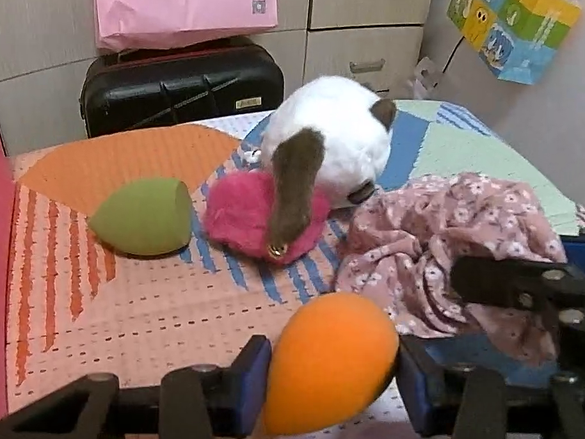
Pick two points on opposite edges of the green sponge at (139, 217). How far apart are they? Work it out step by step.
Physical size: about 4.1 cm
Opposite edges: (138, 179), (142, 259)
Size in pixels = sqrt((142 - 138)^2 + (259 - 179)^2) = 80 px
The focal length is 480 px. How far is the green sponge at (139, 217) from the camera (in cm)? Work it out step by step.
Depth = focal length * physical size / size in pixels = 480 * 4.1 / 80 = 24.6 cm
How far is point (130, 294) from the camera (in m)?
0.221
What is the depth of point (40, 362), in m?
0.182
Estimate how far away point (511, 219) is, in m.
0.175
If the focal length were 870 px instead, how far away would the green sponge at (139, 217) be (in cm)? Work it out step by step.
Depth = focal length * physical size / size in pixels = 870 * 4.1 / 80 = 44.6 cm
